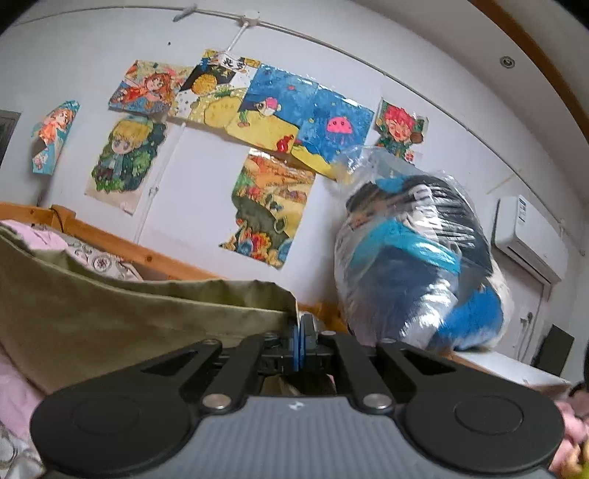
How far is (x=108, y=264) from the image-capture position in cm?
71.0

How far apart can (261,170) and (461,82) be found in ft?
4.143

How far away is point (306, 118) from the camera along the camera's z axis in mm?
945

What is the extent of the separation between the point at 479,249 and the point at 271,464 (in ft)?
2.026

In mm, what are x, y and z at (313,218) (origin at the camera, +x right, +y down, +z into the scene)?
(55, -133, 972)

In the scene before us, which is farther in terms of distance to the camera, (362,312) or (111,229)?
(111,229)

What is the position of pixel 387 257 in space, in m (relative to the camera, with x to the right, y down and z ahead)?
(0.177, 0.003, 0.526)

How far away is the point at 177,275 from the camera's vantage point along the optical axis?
0.818m

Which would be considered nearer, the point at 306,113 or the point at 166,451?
the point at 166,451

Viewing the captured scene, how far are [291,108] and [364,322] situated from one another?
0.825 m

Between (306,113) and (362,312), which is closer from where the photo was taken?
(362,312)

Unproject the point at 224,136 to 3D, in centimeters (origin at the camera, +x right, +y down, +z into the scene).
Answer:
(-26.7, -43.0, 89.6)

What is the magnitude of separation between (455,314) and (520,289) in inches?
53.00

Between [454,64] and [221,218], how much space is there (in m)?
1.544

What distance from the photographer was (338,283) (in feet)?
2.345

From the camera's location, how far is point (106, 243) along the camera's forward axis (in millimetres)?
762

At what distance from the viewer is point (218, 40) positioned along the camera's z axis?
0.870 metres

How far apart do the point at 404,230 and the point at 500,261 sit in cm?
108.4

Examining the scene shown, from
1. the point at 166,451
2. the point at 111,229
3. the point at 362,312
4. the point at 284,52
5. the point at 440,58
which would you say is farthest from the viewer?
the point at 440,58

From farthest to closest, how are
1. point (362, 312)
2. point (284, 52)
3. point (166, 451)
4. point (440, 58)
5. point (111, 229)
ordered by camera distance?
point (440, 58) → point (284, 52) → point (111, 229) → point (362, 312) → point (166, 451)

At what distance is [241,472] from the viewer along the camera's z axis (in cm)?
3.5

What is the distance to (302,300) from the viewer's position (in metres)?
0.973

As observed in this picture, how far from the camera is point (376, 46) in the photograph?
1004 mm
